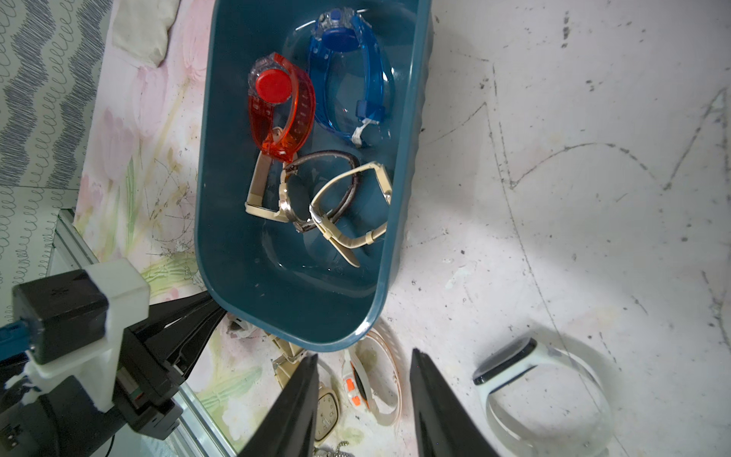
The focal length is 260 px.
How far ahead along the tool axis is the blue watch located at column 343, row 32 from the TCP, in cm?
15.7 cm.
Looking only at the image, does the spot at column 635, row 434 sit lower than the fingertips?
Yes.
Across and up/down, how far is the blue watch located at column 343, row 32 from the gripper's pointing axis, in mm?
Left: 14 mm, then up: 120 mm.
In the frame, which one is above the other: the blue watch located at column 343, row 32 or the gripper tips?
The blue watch located at column 343, row 32.
